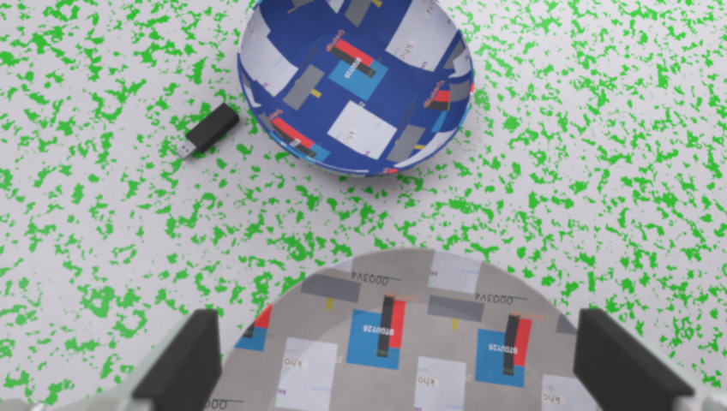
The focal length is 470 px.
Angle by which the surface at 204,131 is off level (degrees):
0 degrees
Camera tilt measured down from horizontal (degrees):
71 degrees
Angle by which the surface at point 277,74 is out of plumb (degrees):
57 degrees
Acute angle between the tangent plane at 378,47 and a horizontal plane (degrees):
0 degrees
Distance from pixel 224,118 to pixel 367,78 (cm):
11 centimetres
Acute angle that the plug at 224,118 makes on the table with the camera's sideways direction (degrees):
49 degrees
